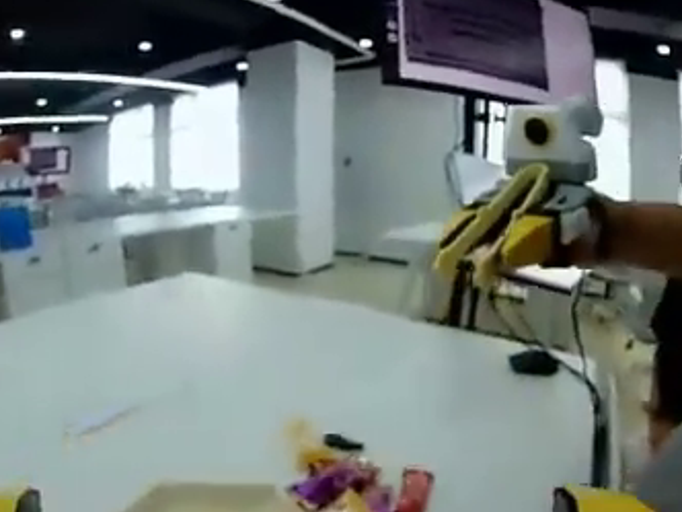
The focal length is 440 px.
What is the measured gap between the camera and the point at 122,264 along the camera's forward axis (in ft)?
8.18

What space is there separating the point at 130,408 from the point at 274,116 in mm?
4318

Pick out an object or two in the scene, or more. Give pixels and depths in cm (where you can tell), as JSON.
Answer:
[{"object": "screen", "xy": [491, 25], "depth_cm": 90.0}, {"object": "cable", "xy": [539, 358]}]

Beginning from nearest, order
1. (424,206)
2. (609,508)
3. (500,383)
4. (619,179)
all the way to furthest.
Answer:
(609,508) → (500,383) → (619,179) → (424,206)

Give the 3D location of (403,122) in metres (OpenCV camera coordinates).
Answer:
(0.762, -1.592, 4.982)

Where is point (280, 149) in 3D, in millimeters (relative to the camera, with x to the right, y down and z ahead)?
(-621, -1141, 4495)

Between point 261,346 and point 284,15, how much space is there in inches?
150.46

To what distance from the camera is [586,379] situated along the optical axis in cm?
68.1

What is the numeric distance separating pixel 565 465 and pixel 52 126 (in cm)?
690.4

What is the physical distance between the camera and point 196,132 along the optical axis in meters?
5.58

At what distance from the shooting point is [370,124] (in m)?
5.19

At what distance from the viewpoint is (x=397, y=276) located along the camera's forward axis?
4.77 metres

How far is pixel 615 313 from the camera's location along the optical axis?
3.42 meters

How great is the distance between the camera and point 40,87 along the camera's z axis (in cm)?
467.3

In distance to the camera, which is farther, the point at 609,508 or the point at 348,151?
the point at 348,151

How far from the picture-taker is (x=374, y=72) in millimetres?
5110

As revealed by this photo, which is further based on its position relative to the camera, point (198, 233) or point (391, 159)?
point (391, 159)

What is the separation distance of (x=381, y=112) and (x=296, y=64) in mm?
1282
